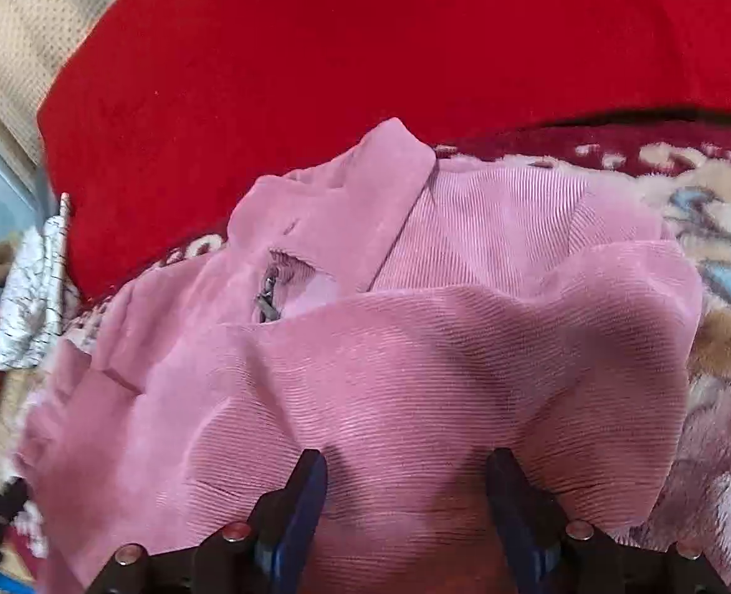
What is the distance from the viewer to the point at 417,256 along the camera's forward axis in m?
0.17

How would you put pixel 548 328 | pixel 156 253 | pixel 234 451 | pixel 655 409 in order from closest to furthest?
pixel 655 409 < pixel 548 328 < pixel 234 451 < pixel 156 253

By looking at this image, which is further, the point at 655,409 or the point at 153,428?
the point at 153,428

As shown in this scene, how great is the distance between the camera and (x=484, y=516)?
9.3 cm

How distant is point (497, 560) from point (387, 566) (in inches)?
1.23

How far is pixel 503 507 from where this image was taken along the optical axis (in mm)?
79

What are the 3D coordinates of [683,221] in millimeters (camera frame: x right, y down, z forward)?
(168, -49, 151)

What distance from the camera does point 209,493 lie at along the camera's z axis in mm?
117

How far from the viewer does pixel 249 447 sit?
4.97 inches

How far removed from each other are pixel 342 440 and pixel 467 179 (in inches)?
6.01

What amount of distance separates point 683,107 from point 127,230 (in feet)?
2.41

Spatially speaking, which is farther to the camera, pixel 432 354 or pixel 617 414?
pixel 432 354

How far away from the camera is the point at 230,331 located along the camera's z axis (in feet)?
0.51

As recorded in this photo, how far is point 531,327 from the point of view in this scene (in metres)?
0.11

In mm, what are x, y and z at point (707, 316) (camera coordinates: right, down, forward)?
(146, 1, 116)

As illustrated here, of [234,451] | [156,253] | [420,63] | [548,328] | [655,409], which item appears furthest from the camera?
[156,253]

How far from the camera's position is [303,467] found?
0.333 ft

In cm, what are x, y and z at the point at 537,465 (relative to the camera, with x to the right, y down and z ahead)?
(5.0, 4.8, 9.5)

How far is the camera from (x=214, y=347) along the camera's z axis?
15.7 cm

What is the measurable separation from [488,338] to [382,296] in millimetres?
43

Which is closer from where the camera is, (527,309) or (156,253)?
(527,309)

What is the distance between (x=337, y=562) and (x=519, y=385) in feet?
0.25

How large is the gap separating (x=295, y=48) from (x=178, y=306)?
0.31m
